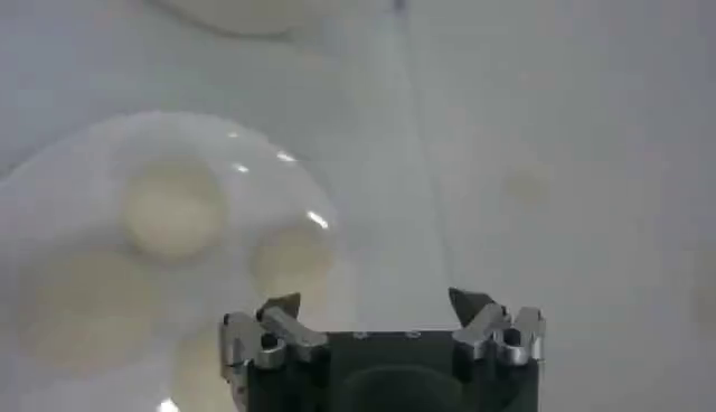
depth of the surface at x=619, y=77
The distance from the camera to the surface at x=619, y=77 is 42.1 cm.

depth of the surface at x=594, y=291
The distance from the camera to the surface at x=594, y=291 is 45.0 cm.

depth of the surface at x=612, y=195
The distance from the camera to the surface at x=612, y=195 is 43.2 cm.

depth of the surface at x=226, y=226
The distance from the camera to the surface at x=226, y=226 is 34.3 cm.

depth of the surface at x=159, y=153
The distance from the camera to the surface at x=159, y=153 is 30.7 cm.

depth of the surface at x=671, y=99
The distance from the camera to the surface at x=671, y=99 is 38.7 cm.

